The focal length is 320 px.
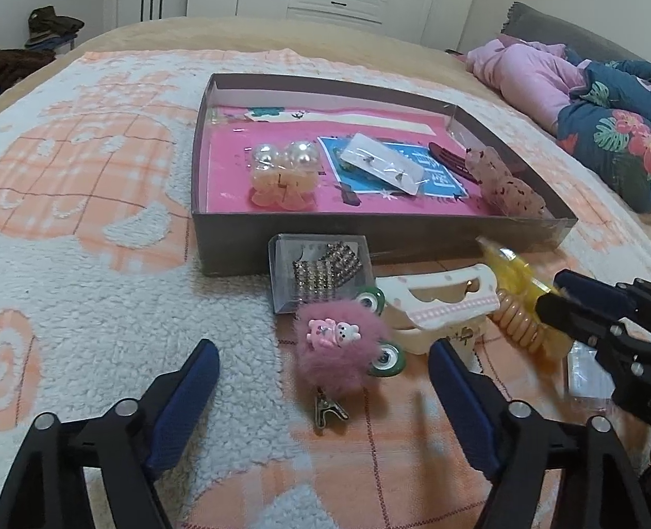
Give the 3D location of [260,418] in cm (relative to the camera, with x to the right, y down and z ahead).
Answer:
(-2.4, 5.8, 10.8)

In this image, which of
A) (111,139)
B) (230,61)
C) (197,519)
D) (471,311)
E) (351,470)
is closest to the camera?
(197,519)

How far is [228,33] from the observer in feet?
2.254

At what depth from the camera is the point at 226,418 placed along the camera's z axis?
4.11 inches

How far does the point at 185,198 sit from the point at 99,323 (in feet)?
0.330

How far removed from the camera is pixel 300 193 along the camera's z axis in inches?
7.51

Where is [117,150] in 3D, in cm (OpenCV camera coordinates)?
(-16.8, -9.3, 20.6)

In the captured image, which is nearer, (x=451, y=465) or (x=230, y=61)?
(x=451, y=465)

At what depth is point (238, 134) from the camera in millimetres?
251

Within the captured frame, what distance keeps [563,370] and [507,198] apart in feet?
0.460

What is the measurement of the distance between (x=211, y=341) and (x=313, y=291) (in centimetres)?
4.6

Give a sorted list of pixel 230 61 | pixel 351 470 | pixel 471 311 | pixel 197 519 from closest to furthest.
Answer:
pixel 197 519 < pixel 351 470 < pixel 471 311 < pixel 230 61

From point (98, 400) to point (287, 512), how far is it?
8.3cm

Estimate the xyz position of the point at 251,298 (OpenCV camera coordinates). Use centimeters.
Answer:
(-3.4, 1.6, 14.4)

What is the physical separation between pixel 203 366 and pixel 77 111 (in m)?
0.348

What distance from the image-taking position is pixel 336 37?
0.896m

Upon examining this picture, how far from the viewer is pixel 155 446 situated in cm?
6.0

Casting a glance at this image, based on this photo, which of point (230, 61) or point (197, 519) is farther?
point (230, 61)

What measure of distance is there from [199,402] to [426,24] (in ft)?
10.090

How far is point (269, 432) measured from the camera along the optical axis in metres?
0.105

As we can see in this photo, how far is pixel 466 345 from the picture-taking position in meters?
0.137

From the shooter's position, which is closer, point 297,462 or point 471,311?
point 297,462

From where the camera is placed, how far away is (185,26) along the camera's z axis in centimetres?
80.5
